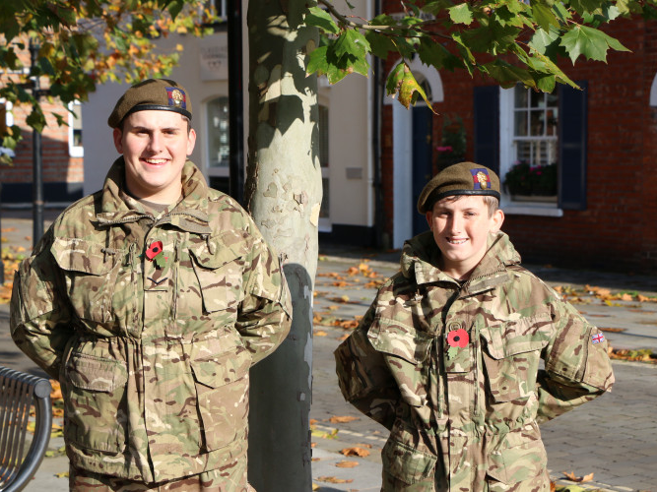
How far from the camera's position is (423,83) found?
62.9 feet

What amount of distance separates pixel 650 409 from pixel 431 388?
16.0ft

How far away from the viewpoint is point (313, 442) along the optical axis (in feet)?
23.1

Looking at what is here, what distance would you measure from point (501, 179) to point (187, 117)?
14.0m

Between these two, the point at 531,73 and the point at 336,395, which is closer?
the point at 531,73

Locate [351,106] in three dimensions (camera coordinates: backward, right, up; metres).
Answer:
(-19.50, 0.41, 2.53)

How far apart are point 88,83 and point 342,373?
17.1 feet

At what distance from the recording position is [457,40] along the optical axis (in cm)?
401

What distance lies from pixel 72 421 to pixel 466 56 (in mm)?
1976

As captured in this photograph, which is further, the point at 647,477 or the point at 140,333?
the point at 647,477

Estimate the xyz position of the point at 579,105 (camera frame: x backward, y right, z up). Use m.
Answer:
(-15.76, 3.68, 2.05)

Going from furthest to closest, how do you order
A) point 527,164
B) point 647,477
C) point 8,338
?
point 527,164, point 8,338, point 647,477

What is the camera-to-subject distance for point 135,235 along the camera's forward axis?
3.49 metres

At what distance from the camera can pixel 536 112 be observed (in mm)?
16810

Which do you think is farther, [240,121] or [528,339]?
[240,121]

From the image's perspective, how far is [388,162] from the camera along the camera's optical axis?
19088 mm

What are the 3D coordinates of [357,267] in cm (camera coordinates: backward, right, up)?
(-1665, 44, -33)

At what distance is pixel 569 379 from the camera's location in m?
3.51

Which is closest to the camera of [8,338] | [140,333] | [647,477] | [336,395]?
[140,333]

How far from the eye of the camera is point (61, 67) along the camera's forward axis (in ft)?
27.2

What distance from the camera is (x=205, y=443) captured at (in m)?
3.45

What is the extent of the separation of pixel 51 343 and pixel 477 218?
58.6 inches

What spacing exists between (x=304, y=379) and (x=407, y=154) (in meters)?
14.8
